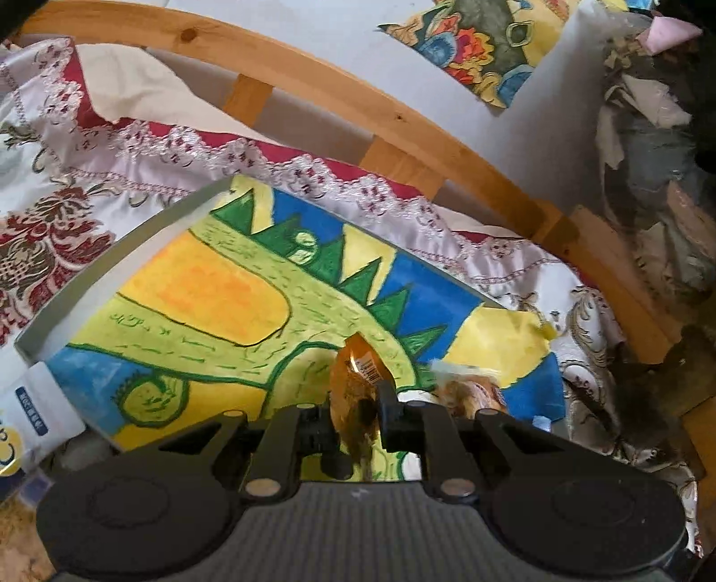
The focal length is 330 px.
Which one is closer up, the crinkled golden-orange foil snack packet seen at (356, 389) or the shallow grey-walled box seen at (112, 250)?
The crinkled golden-orange foil snack packet

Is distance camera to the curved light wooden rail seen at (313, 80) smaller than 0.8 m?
Yes

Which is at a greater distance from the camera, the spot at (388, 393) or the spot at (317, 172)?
The spot at (317, 172)

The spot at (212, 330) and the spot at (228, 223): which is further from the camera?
The spot at (228, 223)

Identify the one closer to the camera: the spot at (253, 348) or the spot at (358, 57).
The spot at (253, 348)

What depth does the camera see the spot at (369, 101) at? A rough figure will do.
0.34 m

